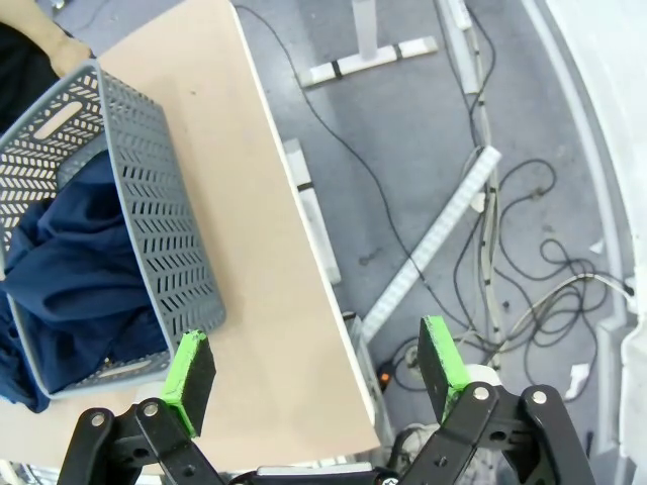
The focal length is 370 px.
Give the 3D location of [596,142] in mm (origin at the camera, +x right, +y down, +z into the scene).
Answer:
(1012, -403, 1053)

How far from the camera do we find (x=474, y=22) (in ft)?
3.666

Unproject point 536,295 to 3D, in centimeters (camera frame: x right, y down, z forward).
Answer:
(76.3, 15.7, 116.6)

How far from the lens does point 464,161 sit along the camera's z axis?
3.891ft

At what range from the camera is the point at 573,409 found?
1158 millimetres

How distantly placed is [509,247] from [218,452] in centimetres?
112.9

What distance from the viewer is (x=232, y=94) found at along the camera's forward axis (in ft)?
1.219

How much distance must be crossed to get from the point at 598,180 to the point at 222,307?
4.500ft

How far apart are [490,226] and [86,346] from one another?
47.59 inches

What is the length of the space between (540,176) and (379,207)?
23.68 inches

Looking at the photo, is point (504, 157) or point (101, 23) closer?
point (504, 157)

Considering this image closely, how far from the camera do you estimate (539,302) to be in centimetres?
116.5

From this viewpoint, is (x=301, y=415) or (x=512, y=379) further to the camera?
(x=512, y=379)

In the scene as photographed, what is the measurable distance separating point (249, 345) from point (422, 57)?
1204 mm

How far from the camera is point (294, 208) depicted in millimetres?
371

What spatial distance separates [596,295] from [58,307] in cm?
153.5

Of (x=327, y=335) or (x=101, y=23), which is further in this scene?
(x=101, y=23)

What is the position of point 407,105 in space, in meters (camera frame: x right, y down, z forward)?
(0.296, -0.512, 1.201)

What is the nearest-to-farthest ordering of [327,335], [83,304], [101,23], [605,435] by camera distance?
1. [83,304]
2. [327,335]
3. [605,435]
4. [101,23]

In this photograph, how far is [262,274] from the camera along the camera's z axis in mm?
382

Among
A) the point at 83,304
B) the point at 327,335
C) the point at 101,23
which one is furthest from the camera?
the point at 101,23

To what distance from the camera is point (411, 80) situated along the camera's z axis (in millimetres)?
1188

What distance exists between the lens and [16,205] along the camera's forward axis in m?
0.340
